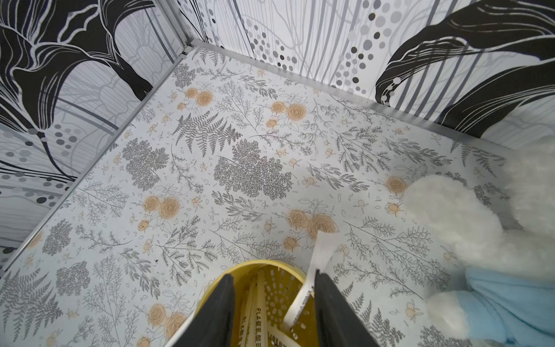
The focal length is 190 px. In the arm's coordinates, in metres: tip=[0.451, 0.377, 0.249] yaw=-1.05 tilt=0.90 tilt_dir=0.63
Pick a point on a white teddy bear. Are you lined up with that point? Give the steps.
White teddy bear: pixel (503, 310)
Where the gripper would land if it went straight down: (295, 273)
Offset right in the image ≈ 0.226 m
Offset up in the image ≈ -0.030 m
Image right, in the arm's axes = (cos(yaw), sin(yaw)) = (cos(-1.05), sin(-1.05)) = (0.498, -0.867)
Image up, in the arm's axes = (-sin(yaw), cos(yaw)) = (0.867, 0.498)
Move = offset right · image right + offset up · image up = 0.226 · (0.498, -0.867) + (-0.030) · (0.867, 0.498) = (0.087, -0.211) m
Goal = tip + move = (0.451, 0.377) + (0.087, -0.211) = (0.538, 0.166) m
Distance to move = √(0.087² + (-0.211)²) = 0.228 m
Lined up (within 0.02 m)? 0.228 ≥ 0.02, so no
